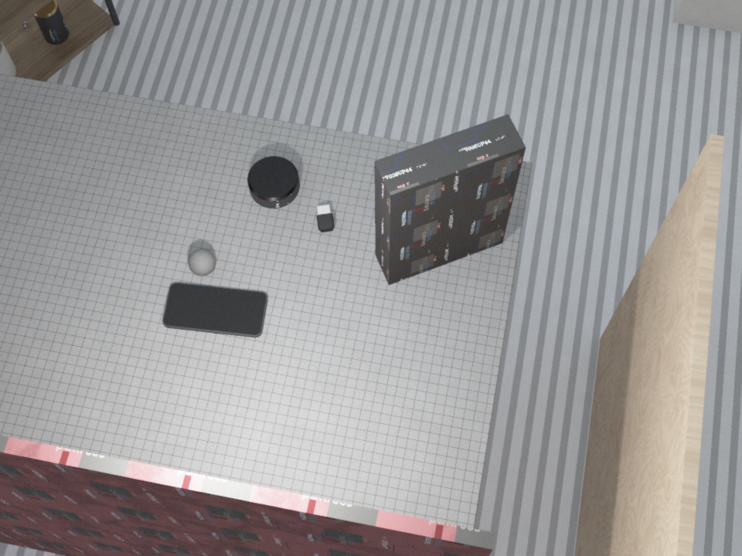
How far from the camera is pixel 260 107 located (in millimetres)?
2738

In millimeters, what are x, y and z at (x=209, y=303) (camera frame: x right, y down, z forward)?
(-258, 41, 1697)

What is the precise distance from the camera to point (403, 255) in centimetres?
163.0

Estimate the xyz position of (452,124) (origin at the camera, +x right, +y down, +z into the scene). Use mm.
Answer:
(208, -391, 2714)

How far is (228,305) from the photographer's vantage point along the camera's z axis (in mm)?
1696

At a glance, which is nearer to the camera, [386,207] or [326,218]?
[386,207]

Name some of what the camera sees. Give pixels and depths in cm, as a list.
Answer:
- plug (325, 218): 174.8 cm
- box (445, 198): 150.8 cm

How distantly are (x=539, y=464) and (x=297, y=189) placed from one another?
0.955 metres

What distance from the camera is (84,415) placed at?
1633mm

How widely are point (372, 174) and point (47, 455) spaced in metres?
0.746

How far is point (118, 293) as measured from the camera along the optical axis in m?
1.714

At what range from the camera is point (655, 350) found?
5.866ft

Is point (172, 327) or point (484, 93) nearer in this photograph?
point (172, 327)

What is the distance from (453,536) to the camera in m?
1.267

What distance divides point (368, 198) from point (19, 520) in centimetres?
84.7

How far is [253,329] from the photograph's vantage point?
1.679 meters

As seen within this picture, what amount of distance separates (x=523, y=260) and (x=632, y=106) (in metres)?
0.531

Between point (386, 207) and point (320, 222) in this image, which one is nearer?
point (386, 207)
